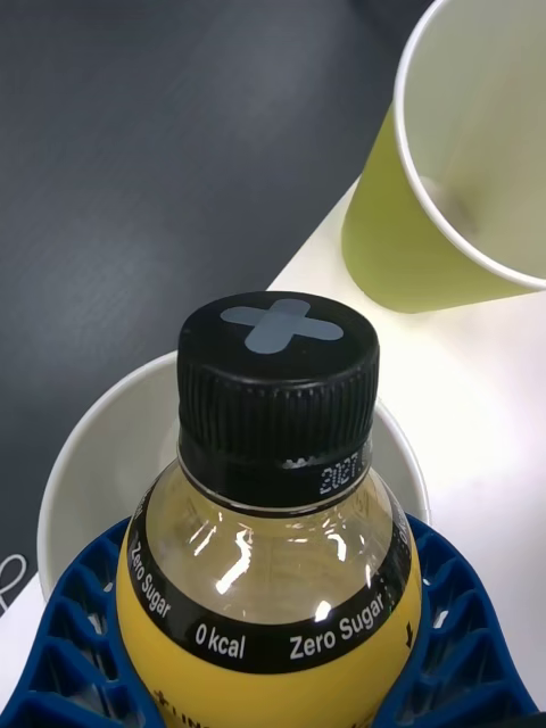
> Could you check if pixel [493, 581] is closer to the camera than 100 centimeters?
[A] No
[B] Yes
[B] Yes
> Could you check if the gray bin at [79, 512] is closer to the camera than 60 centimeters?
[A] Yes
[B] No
[A] Yes
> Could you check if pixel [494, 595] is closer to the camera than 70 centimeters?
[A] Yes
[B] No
[A] Yes
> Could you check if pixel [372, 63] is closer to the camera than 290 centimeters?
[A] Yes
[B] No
[A] Yes
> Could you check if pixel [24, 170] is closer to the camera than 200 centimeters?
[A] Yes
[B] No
[A] Yes
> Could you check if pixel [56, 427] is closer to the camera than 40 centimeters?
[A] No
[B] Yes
[A] No
